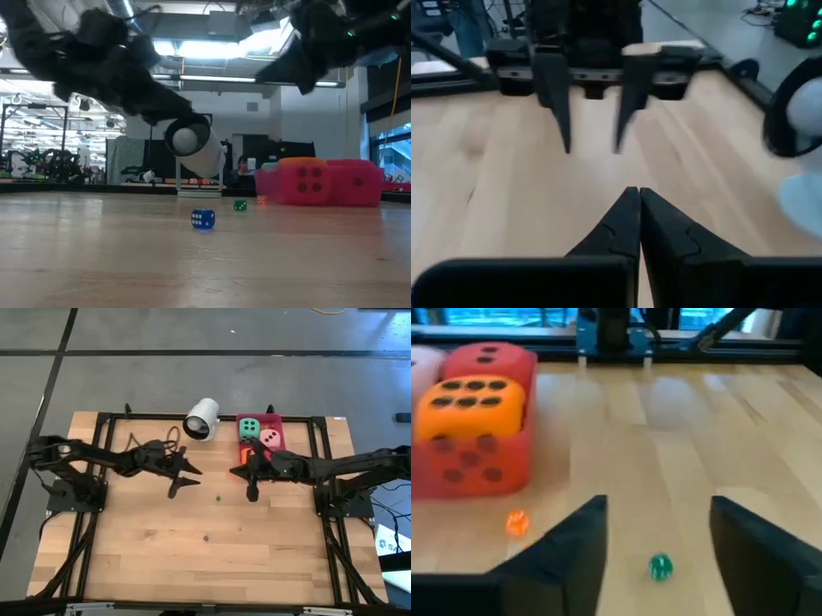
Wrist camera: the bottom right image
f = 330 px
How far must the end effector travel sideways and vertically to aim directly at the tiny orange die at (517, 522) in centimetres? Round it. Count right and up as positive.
[-10, -9]
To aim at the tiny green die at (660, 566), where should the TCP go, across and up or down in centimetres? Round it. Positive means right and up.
[2, -11]
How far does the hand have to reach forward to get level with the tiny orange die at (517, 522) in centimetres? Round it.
14
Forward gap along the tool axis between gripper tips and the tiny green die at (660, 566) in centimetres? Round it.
10
